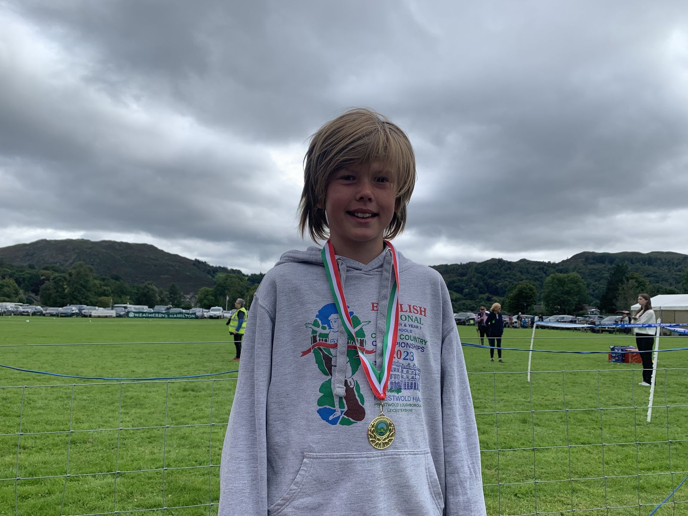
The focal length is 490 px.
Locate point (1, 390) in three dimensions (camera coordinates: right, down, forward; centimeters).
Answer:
(-586, 227, 839)

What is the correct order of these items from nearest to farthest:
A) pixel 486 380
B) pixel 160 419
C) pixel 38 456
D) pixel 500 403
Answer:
pixel 38 456, pixel 160 419, pixel 500 403, pixel 486 380

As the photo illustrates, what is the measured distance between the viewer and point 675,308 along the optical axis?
18109mm

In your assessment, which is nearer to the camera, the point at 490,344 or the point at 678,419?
the point at 678,419

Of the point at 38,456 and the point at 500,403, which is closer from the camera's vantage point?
the point at 38,456

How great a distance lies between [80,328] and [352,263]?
105ft

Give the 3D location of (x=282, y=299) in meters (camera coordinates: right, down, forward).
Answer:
(-0.18, 0.12, 1.40)

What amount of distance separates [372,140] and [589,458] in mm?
5305

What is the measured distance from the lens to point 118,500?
4.06m

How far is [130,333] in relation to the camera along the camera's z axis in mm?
25266

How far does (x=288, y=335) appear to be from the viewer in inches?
54.0

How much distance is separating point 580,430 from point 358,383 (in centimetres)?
645

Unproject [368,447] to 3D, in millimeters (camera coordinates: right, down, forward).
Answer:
(63, 490, 1271)

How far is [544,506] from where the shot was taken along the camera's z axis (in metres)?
3.97

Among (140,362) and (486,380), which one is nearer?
(486,380)

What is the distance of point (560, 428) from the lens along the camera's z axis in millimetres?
6703

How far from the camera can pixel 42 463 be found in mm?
4969

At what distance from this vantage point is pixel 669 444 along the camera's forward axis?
4.73 metres

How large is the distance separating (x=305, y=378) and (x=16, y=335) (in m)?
24.5

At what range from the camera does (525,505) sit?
156 inches

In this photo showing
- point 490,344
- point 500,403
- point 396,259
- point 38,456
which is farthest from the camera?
point 490,344

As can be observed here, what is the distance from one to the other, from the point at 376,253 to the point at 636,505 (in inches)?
156

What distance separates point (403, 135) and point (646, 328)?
400 inches
